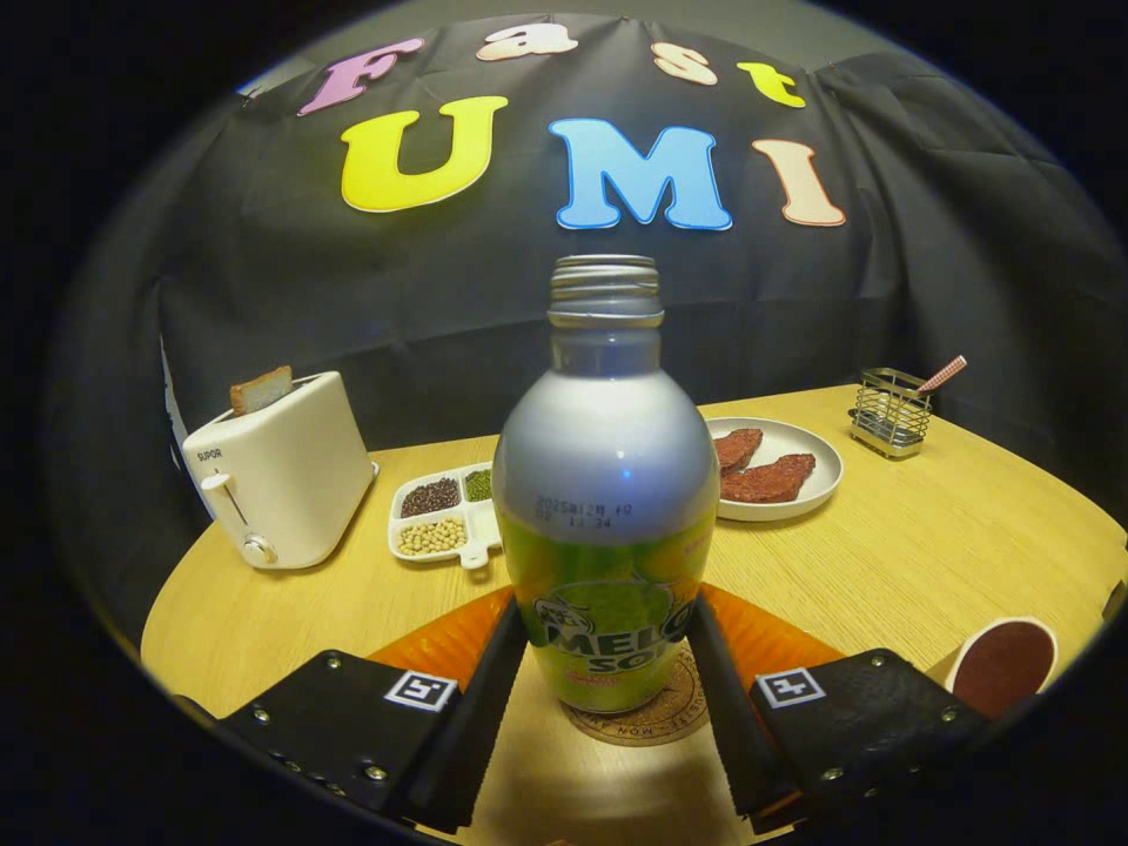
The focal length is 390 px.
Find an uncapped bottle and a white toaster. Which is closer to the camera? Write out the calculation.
Uncapped bottle: at (605, 492), depth ≈ 8.2 cm
White toaster: at (283, 477), depth ≈ 21.5 cm
Comparison: 8.2 < 21.5
Closer: uncapped bottle
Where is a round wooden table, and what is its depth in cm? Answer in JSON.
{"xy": [926, 551], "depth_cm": 23.0}
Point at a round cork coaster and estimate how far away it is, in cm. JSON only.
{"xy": [669, 718], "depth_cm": 14.8}
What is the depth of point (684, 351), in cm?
65.3
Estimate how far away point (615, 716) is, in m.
0.152
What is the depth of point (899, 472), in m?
0.345
